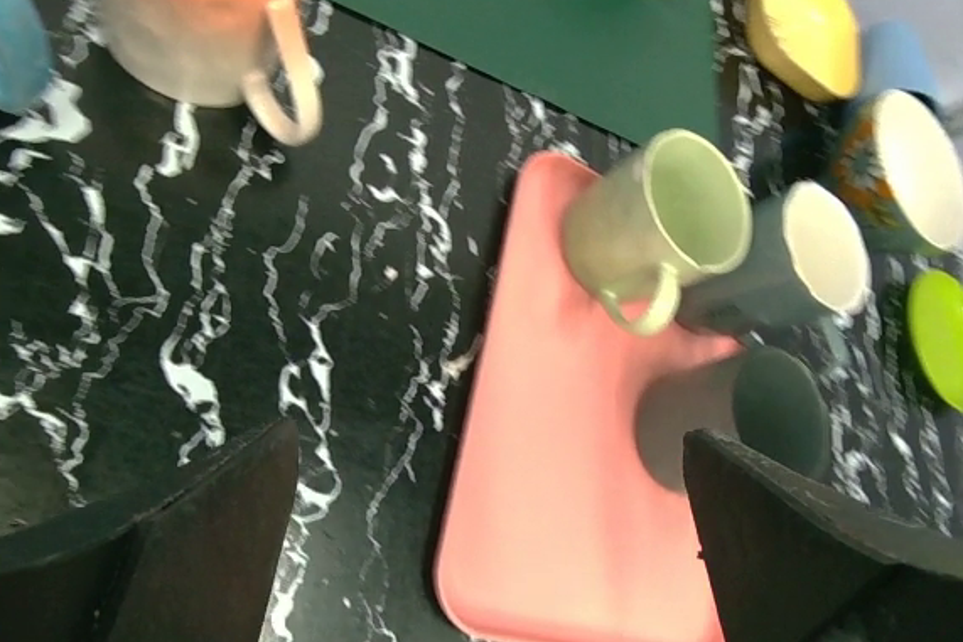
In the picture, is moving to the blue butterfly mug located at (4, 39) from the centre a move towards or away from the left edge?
towards
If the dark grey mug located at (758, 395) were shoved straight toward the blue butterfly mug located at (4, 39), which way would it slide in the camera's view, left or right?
left
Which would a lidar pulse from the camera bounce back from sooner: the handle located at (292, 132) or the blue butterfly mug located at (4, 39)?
the blue butterfly mug
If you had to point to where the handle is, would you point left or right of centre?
left
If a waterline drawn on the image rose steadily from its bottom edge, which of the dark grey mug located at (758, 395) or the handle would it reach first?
the dark grey mug
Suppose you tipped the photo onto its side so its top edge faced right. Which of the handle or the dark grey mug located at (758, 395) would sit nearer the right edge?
the handle
